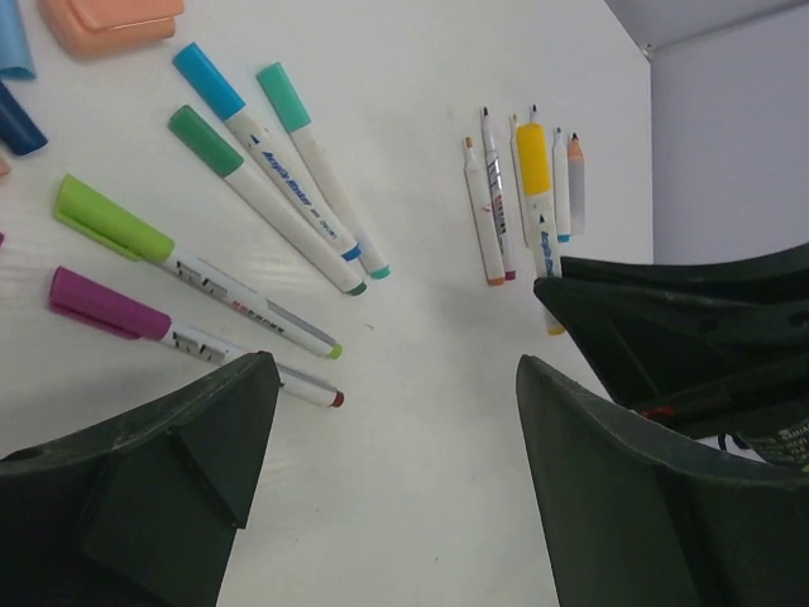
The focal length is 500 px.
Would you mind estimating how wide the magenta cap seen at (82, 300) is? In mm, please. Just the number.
14
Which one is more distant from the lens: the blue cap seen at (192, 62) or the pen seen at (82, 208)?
blue cap
